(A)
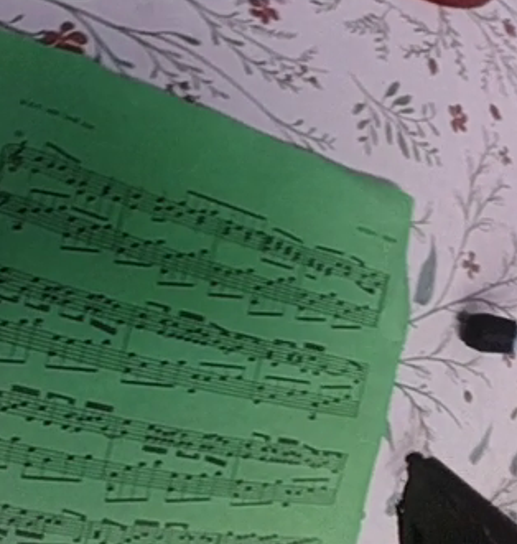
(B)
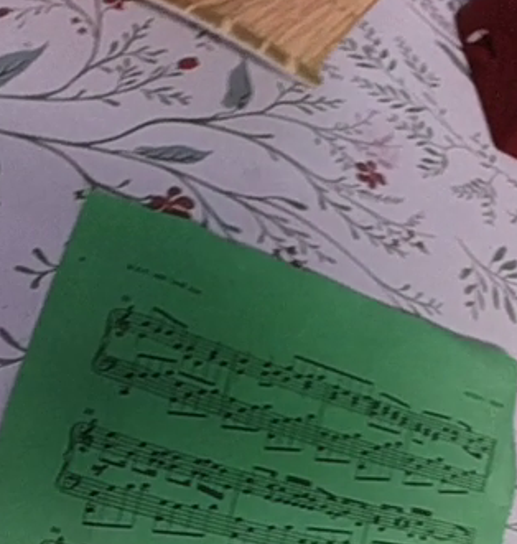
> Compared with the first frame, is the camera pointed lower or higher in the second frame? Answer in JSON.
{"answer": "higher"}
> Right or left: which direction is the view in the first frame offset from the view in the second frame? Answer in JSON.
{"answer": "right"}
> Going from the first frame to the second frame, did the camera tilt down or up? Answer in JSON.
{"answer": "up"}
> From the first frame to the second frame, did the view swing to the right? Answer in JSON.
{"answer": "no"}
